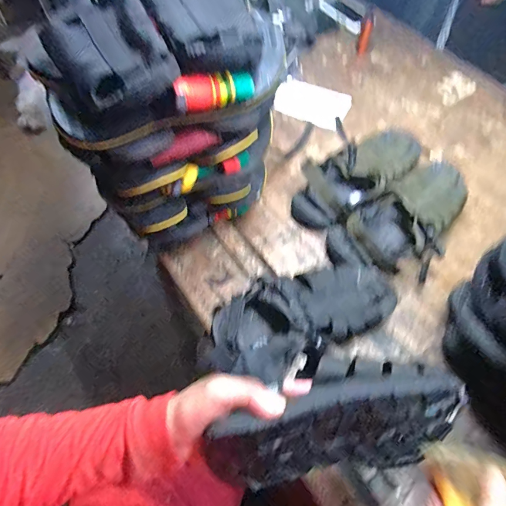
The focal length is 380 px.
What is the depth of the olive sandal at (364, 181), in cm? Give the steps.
Opposite edges: (391, 129), (316, 230)
Physical span ≈ 22.8 cm
Apparent span = √((391 − 316)² + (230 − 129)²) = 126 px
Depth = focal length × physical span ÷ apparent span = 380 × 22.8 ÷ 126 = 68.8 cm
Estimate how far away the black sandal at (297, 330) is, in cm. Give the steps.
Opposite edges: (203, 340), (392, 312)
Physical span ≈ 27.5 cm
Apparent span = √((392 − 203)² + (340 − 312)²) = 191 px
Depth = focal length × physical span ÷ apparent span = 380 × 27.5 ÷ 191 = 54.7 cm
